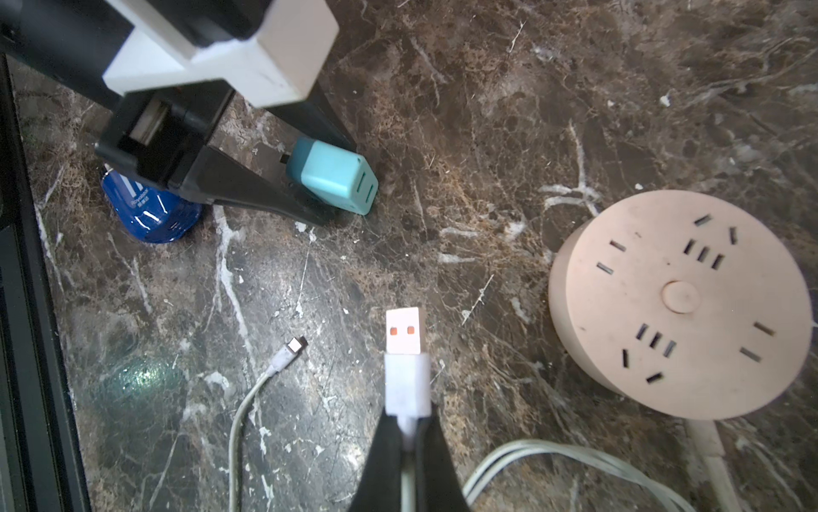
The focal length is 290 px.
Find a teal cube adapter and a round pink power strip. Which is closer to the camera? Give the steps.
Teal cube adapter: at (333, 171), depth ≈ 16.5 cm
Round pink power strip: at (680, 297), depth ≈ 13.3 cm
Compare the depths: 13.3 < 16.5
Closer: round pink power strip
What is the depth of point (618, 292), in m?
0.139
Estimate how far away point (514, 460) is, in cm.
16.0
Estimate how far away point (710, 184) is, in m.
0.167
